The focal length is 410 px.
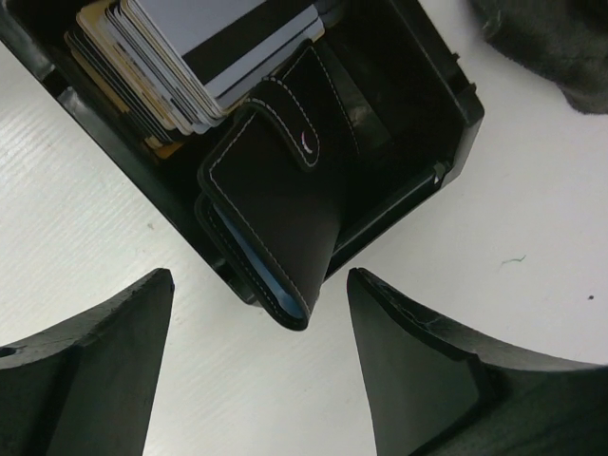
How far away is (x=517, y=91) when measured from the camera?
0.25m

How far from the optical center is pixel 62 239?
21.3 centimetres

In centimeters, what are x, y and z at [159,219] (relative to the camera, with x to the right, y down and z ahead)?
(-8.1, -0.5, 22.4)

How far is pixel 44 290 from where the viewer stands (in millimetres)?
218

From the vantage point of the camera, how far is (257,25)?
169mm

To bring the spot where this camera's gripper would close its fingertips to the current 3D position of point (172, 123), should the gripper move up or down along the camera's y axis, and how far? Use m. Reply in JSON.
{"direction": "up", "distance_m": 0.059}

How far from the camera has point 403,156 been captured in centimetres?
23.2

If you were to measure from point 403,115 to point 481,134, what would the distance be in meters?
0.06

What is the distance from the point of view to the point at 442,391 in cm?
7.4

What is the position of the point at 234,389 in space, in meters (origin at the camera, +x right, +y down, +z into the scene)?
(-0.046, 0.106, 0.264)

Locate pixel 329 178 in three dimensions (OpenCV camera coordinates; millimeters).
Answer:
(11, -22, 184)

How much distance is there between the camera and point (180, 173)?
0.513 ft

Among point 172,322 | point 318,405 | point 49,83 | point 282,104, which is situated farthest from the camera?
point 318,405

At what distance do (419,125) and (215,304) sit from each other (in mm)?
151

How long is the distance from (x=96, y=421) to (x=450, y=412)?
2.62 inches

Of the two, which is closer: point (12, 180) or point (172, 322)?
point (12, 180)

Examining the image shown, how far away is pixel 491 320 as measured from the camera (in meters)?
0.30

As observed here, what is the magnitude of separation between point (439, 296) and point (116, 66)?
9.17 inches

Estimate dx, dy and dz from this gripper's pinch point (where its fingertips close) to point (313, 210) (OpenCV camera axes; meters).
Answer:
(0.020, -0.025, 0.023)

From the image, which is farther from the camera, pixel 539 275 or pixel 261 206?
pixel 539 275

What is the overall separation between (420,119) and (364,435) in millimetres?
224

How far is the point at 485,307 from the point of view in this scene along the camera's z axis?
292mm

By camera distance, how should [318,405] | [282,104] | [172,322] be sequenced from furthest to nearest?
[318,405], [172,322], [282,104]

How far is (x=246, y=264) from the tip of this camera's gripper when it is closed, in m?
0.006

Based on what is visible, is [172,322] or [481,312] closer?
[172,322]

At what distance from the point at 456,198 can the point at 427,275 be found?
52mm

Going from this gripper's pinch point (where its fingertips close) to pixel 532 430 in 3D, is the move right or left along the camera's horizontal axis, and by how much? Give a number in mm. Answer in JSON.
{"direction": "right", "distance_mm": 46}
